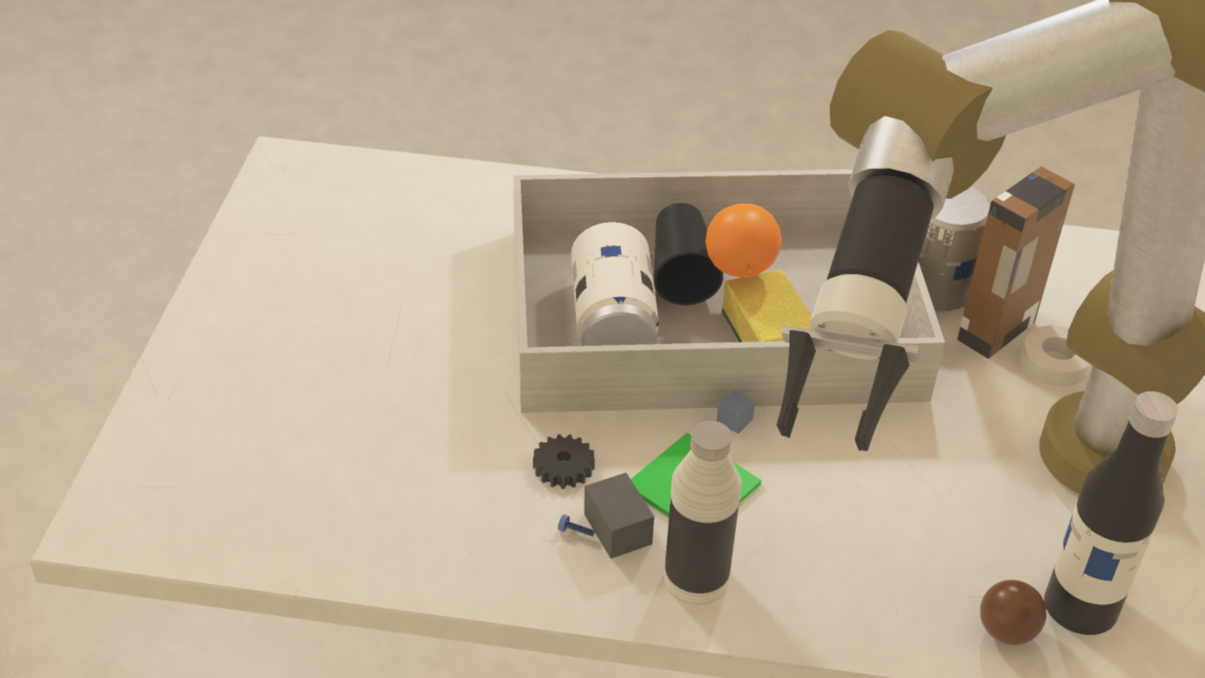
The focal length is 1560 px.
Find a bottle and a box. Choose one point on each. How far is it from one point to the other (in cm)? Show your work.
Bottle: pixel (702, 518), depth ≈ 119.2 cm
Box: pixel (1014, 261), depth ≈ 140.6 cm
Offset across the image ≈ 36.1 cm
Depth offset = 140.6 - 119.2 = 21.4 cm
Straight-line distance = √(offset across the image² + depth offset²) = √(36.1² + 21.4²) = 42.0 cm
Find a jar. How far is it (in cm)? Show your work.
Pixel: (614, 286)
Edge pixels: (574, 287), (652, 281)
Apparent size = √((652 - 574)² + (287 - 281)²) = 78 px
Actual size ≈ 7.3 cm
Distance from the camera = focal length · actual size / apparent size = 1560 · 7.3 / 78 = 146.0 cm
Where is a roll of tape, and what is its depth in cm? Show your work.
Pixel: (1048, 364)
Edge pixels: (1034, 329), (1068, 384)
Apparent size = √((1068 - 1034)² + (384 - 329)²) = 65 px
Actual size ≈ 6.4 cm
Distance from the camera = focal length · actual size / apparent size = 1560 · 6.4 / 65 = 153.6 cm
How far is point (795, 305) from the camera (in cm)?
147.3
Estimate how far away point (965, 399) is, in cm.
144.8
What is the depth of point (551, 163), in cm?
296.2
